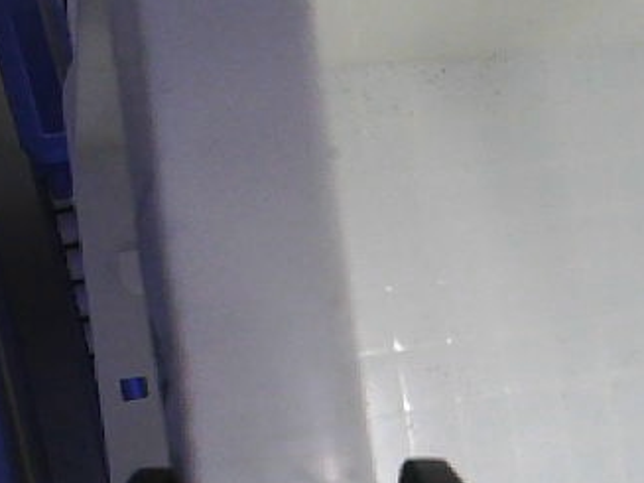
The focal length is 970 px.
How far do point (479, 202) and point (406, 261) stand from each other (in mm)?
31

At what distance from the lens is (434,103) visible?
310 millimetres

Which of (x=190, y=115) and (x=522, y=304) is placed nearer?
(x=190, y=115)

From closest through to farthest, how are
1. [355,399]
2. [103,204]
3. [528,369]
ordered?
[355,399] → [103,204] → [528,369]

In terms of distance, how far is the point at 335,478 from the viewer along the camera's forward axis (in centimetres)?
9.1

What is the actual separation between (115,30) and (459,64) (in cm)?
22.3

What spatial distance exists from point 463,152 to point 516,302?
5.1 cm

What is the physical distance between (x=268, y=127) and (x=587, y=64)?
0.246 metres

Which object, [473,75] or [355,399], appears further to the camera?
[473,75]

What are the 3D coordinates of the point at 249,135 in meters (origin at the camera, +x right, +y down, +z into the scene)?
(-0.007, -0.010, 0.096)

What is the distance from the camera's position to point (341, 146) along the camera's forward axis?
11.82 inches

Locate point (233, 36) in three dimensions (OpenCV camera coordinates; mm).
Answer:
(-9, -20, 97)

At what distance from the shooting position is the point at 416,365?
0.301 m

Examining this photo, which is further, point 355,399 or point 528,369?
point 528,369

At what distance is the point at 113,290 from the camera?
24.3 cm

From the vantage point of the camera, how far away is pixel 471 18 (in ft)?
0.907

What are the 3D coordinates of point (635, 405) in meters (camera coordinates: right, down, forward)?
(0.101, 0.053, 0.317)

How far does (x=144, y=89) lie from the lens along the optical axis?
0.095m

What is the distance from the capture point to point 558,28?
0.967 feet

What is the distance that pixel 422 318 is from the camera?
1.000 feet

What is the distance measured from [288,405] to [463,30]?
0.691 ft

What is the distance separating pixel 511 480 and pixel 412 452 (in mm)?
33

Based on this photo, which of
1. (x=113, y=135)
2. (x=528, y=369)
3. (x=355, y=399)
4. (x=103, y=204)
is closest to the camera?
(x=355, y=399)
